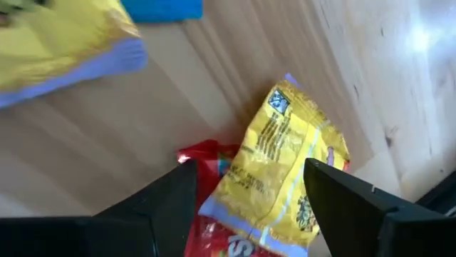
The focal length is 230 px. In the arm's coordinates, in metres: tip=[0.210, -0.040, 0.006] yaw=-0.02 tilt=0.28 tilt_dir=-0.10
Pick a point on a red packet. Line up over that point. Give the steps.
Red packet: at (207, 235)
Going straight down, the gripper lands at: (255, 168)
Offset right in the picture ≈ -0.024 m
Offset up in the picture ≈ -0.035 m
Picture right, in the arm's axes = (cos(yaw), sin(yaw)) = (cos(-0.02), sin(-0.02)) = (1.000, -0.020)
Picture up, in the arm's axes = (-sin(yaw), cos(yaw)) = (0.020, 1.000)
Move = offset right * picture right + offset up * picture up = -0.024 * (1.000, -0.020) + (-0.035) * (0.020, 1.000) = (-0.025, -0.035) m
Target = tip + move = (0.210, -0.040) + (-0.025, -0.035) = (0.185, -0.075) m
Length of the move = sqrt((-0.025)^2 + (-0.035)^2) = 0.043 m
Already lined up (within 0.02 m)? 0.043 >= 0.02, so no
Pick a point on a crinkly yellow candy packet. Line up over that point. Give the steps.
Crinkly yellow candy packet: at (288, 168)
Going straight down, the gripper lands at: (255, 168)
Offset right in the picture ≈ 0.018 m
Offset up in the picture ≈ -0.004 m
Picture right, in the arm's axes = (cos(yaw), sin(yaw)) = (cos(-0.02), sin(-0.02)) = (1.000, -0.020)
Picture up, in the arm's axes = (-sin(yaw), cos(yaw)) = (0.020, 1.000)
Move = offset right * picture right + offset up * picture up = 0.018 * (1.000, -0.020) + (-0.004) * (0.020, 1.000) = (0.018, -0.004) m
Target = tip + move = (0.210, -0.040) + (0.018, -0.004) = (0.228, -0.044) m
Length of the move = sqrt(0.018^2 + (-0.004)^2) = 0.018 m
Already lined up (within 0.02 m)? 0.018 < 0.02, so yes
